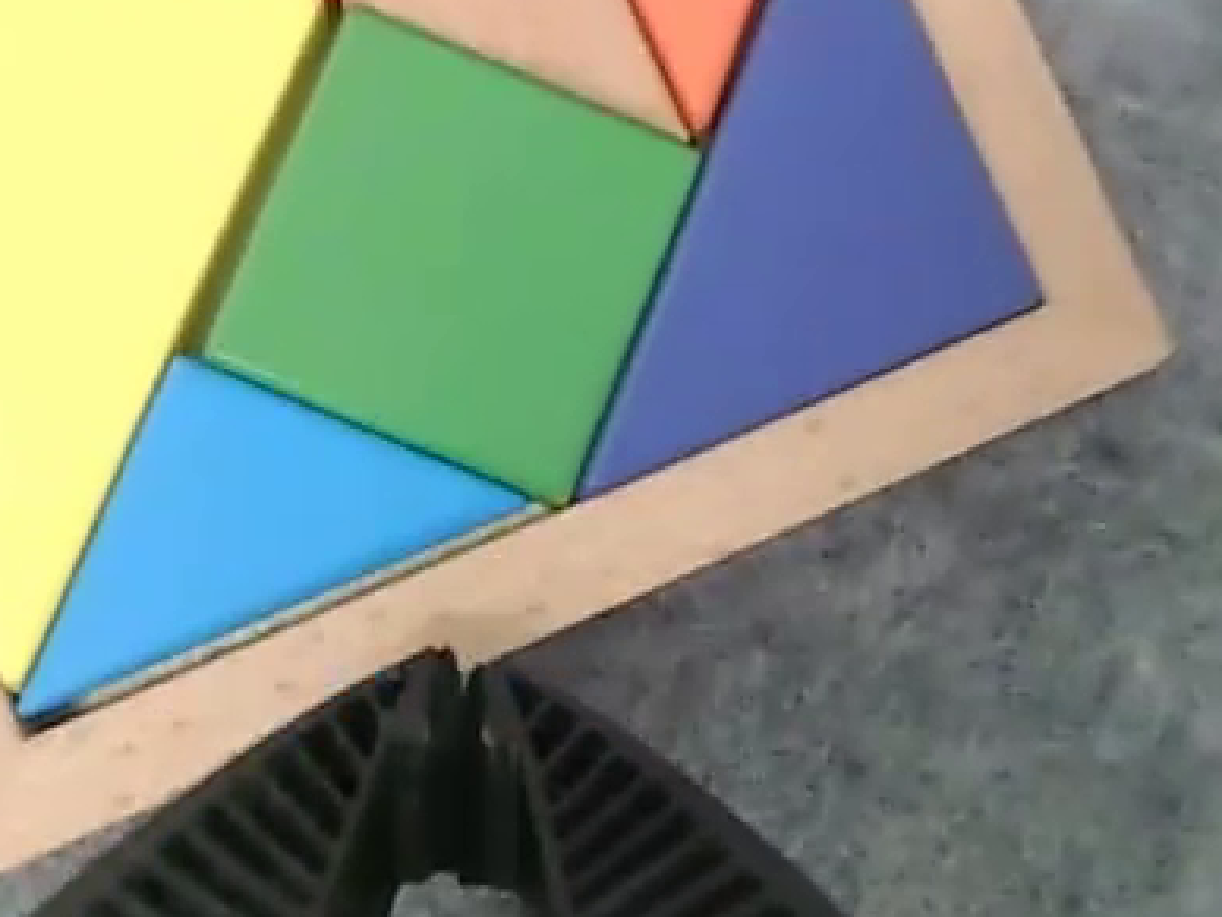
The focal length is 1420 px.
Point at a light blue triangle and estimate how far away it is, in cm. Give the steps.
Position in the image: (256, 502)
Edge pixels: (170, 367), (276, 613)
Size in pixels = √((276 - 170)² + (613 - 367)²) = 268 px
True size ≈ 2.5 cm
Distance from the camera = focal length · true size / size in pixels = 1420 · 2.5 / 268 = 13.2 cm
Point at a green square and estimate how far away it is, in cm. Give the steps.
Position in the image: (467, 225)
Edge pixels: (276, 180), (633, 330)
Size in pixels = √((633 - 276)² + (330 - 180)²) = 387 px
True size ≈ 3.6 cm
Distance from the camera = focal length · true size / size in pixels = 1420 · 3.6 / 387 = 13.2 cm
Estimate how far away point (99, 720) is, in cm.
12.8
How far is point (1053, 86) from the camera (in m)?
0.140
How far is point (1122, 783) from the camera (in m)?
0.137
